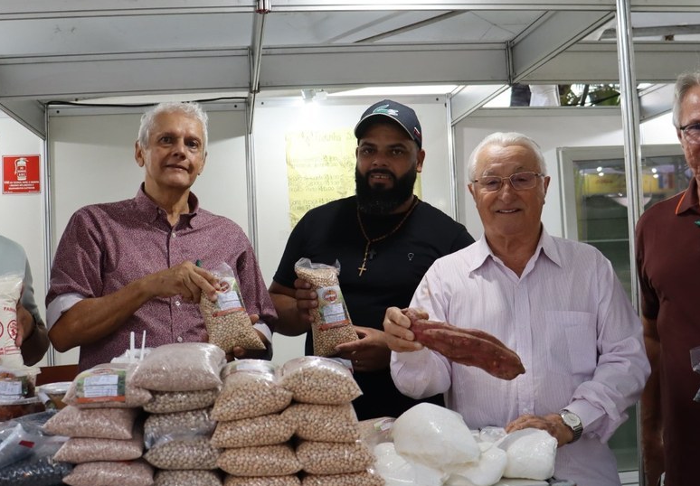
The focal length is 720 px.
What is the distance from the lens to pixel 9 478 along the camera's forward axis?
4.11 ft

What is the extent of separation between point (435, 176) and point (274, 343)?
1338mm

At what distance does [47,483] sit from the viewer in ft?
4.16

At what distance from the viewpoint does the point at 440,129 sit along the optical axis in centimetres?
423

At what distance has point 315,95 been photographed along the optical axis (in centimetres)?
406

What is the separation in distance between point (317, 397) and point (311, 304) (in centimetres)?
93

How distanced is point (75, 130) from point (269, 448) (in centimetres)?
317

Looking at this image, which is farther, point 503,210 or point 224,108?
point 224,108

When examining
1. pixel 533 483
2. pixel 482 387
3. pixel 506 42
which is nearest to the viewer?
pixel 533 483

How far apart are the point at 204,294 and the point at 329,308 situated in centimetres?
39

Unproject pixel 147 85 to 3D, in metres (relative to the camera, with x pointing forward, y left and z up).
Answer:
(3.05, 0.88, 0.68)

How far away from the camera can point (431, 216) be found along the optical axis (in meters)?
2.58

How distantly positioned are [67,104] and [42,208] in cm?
60

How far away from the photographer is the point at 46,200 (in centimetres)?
390

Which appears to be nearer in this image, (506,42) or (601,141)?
(506,42)

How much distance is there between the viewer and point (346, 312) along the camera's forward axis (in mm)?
2195

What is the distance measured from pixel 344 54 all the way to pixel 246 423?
2.20 metres

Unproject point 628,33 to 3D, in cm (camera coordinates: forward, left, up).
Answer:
(224, -86, 65)

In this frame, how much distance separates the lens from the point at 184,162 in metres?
2.25

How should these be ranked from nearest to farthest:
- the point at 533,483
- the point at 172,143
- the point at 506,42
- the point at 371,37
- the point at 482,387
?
1. the point at 533,483
2. the point at 482,387
3. the point at 172,143
4. the point at 506,42
5. the point at 371,37

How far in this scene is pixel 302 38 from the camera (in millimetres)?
3996

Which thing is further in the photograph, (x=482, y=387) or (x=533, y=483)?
(x=482, y=387)

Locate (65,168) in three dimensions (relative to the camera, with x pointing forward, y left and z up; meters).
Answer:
(3.95, 1.60, 0.42)
